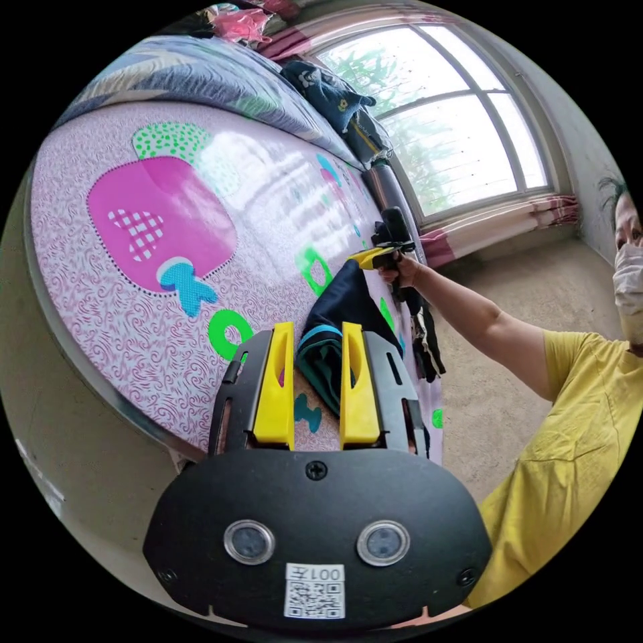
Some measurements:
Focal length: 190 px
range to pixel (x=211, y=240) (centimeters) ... 17.8
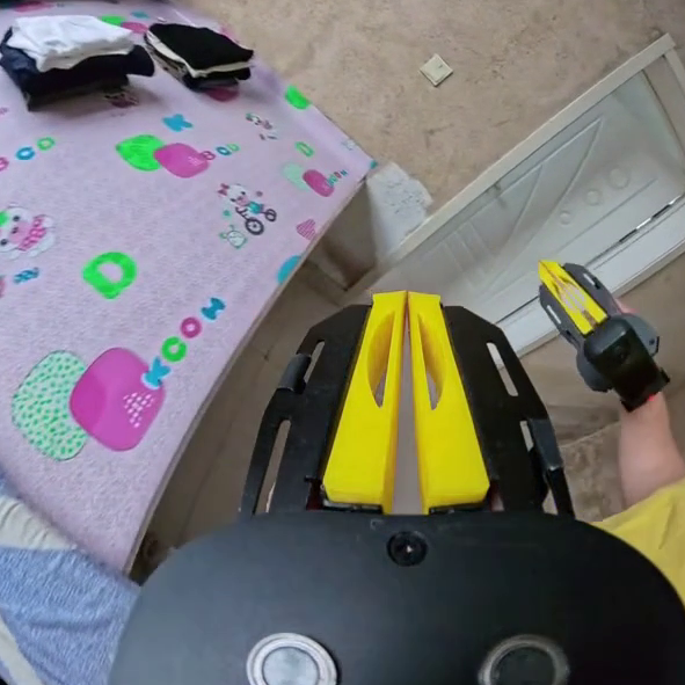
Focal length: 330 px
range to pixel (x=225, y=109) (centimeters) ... 111.5
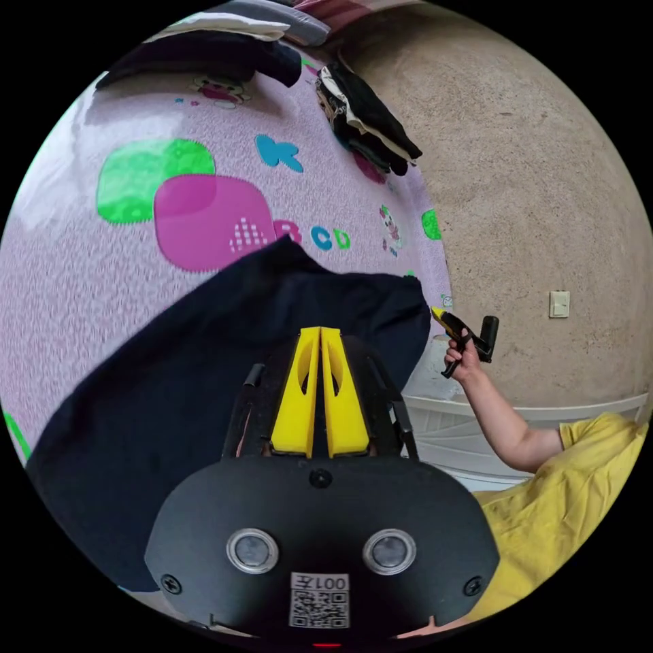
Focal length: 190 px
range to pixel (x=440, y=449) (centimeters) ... 158.9
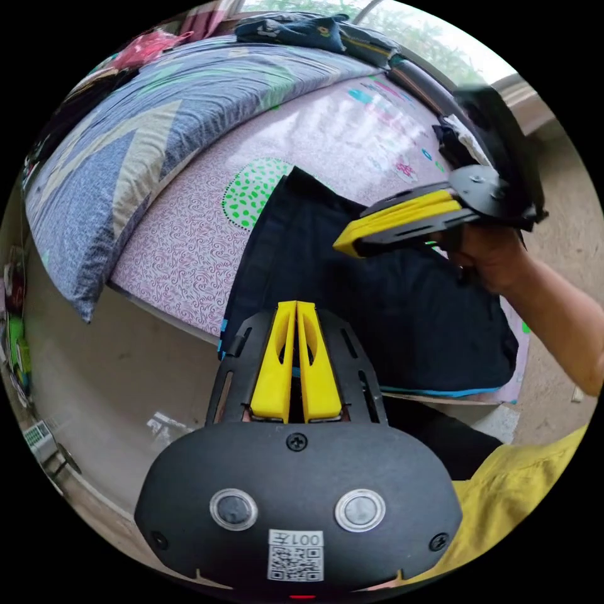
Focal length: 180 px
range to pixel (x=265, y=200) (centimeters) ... 23.3
